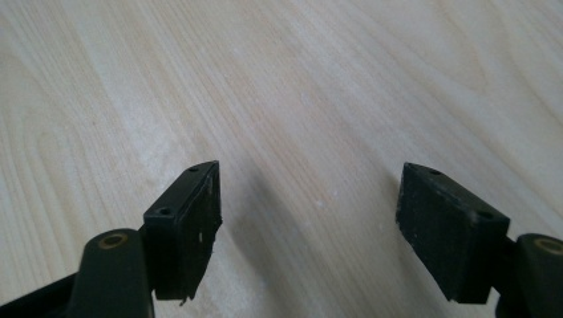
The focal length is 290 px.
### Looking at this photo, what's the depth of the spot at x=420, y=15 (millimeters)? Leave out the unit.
121

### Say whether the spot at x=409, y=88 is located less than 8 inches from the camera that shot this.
yes

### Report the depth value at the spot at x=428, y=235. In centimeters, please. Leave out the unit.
7.5

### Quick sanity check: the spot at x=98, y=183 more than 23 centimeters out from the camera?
no

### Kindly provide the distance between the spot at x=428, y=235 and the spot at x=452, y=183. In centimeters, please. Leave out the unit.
1.5

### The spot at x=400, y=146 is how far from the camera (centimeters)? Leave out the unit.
11.1

